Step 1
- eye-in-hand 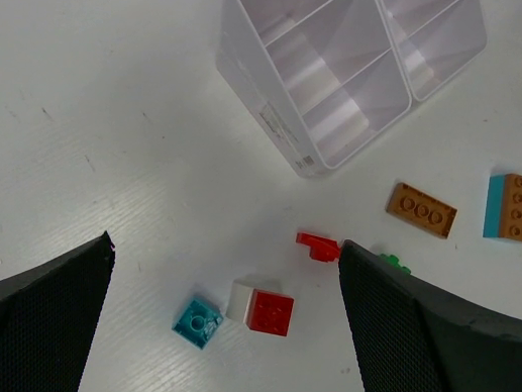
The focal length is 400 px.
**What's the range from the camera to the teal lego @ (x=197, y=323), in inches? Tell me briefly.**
Somewhere near 13.2 in.

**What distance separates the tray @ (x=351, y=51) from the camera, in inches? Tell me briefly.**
13.6 in or so.

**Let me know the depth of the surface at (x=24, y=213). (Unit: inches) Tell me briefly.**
About 12.8 in.

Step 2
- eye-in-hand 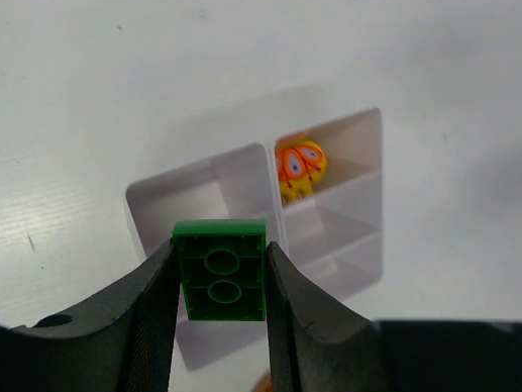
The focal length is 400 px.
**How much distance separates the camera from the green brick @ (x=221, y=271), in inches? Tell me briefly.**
5.7 in or so.

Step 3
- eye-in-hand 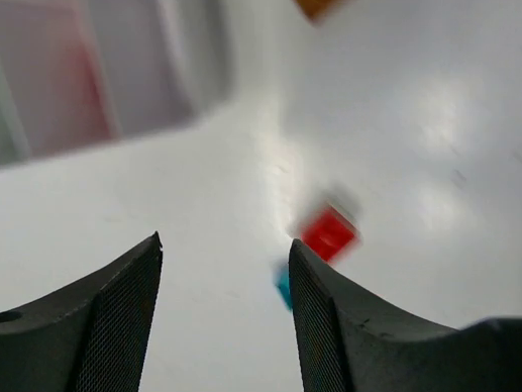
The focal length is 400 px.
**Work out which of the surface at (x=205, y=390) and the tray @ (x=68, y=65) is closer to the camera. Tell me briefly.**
The tray @ (x=68, y=65).

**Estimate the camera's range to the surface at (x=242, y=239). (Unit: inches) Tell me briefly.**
Roughly 13.6 in.

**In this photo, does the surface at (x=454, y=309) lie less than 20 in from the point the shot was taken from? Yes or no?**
yes

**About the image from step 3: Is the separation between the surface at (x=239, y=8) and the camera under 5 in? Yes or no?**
no

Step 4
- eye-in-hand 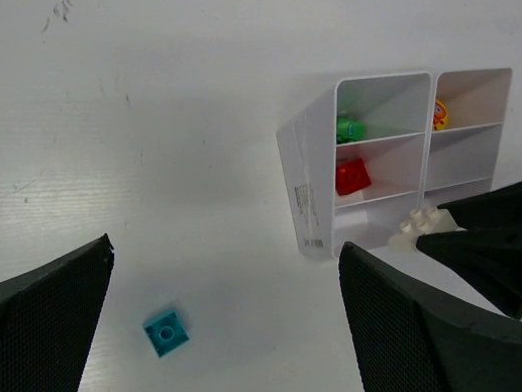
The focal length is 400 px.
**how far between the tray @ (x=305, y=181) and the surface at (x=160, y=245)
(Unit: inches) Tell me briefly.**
6.0 in

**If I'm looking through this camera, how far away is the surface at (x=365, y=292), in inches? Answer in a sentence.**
I'd estimate 4.6 in.

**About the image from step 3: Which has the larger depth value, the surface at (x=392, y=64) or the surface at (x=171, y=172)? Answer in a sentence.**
The farther one is the surface at (x=171, y=172).

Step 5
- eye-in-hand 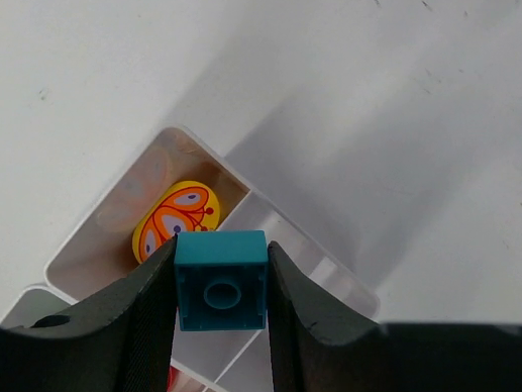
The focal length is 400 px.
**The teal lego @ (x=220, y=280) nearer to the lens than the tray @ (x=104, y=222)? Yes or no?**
yes

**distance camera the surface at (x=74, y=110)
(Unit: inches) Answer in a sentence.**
That's 12.4 in.

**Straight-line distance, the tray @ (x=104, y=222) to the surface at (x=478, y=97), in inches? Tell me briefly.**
Close to 10.8 in.

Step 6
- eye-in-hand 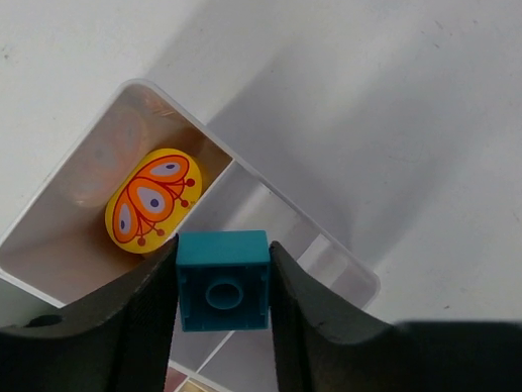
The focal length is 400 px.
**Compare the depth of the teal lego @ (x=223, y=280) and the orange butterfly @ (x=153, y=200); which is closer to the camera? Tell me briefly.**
the teal lego

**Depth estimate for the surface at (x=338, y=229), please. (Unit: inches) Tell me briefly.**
Approximately 10.9 in.

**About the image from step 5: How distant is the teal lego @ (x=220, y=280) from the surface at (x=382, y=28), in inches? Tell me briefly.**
Best guess: 10.1 in.

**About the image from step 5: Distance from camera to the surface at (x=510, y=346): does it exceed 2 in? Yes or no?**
no

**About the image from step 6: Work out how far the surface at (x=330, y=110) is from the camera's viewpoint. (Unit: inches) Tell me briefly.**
10.8 in.

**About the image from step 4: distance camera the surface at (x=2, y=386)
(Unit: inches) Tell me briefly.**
3.1 in.

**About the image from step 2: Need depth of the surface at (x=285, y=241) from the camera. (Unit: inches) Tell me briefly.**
About 11.4 in.

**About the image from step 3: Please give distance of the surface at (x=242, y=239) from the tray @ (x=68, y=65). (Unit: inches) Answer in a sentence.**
I get 7.6 in.

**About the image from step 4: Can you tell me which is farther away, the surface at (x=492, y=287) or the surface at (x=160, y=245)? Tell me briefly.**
The surface at (x=160, y=245), I'd say.

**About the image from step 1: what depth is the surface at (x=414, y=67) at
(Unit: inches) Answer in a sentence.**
The surface at (x=414, y=67) sits about 16.2 in away.

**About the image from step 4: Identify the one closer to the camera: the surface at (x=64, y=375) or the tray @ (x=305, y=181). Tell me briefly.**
The surface at (x=64, y=375), by the look of it.

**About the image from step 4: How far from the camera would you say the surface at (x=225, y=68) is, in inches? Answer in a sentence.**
I'd estimate 16.6 in.

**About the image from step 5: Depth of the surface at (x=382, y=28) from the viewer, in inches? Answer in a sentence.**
The surface at (x=382, y=28) sits about 12.0 in away.

